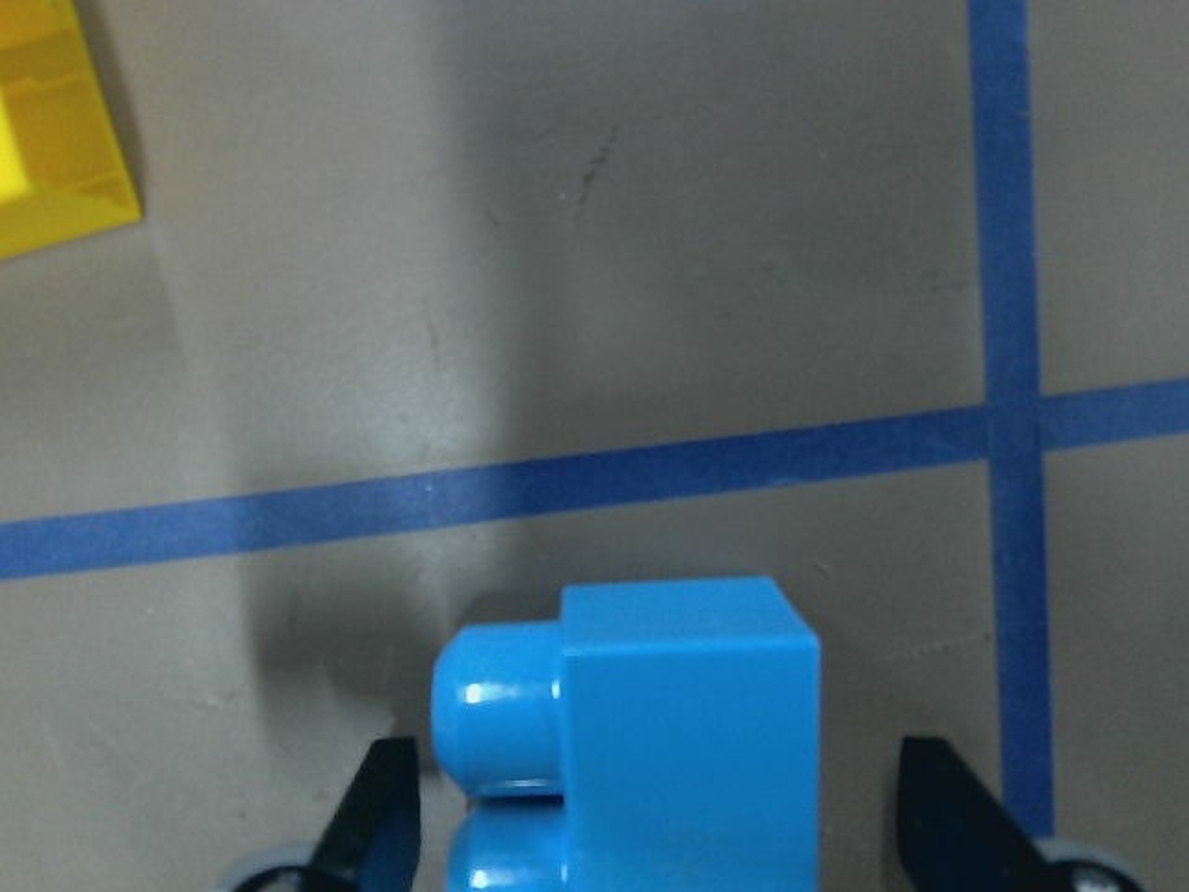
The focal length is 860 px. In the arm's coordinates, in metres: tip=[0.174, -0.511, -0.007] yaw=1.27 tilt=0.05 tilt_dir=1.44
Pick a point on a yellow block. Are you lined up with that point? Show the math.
Yellow block: at (64, 175)
Where the gripper would land: (666, 758)
Error right in the image ≈ -0.086 m
Error up in the image ≈ 0.101 m
Image right, in the arm's axes = (cos(yaw), sin(yaw)) = (cos(1.27), sin(1.27)) = (0.296, 0.955)
Image up, in the arm's axes = (-sin(yaw), cos(yaw)) = (-0.955, 0.296)
Move = error right × image right + error up × image up = -0.086 × (0.296, 0.955) + 0.101 × (-0.955, 0.296) = (-0.122, -0.052) m
Target = tip + move = (0.174, -0.511) + (-0.122, -0.052) = (0.052, -0.563) m
Distance to move = √((-0.122)² + (-0.052)²) = 0.133 m
Lined up (within 0.02 m)? 0.133 ≥ 0.02, so no
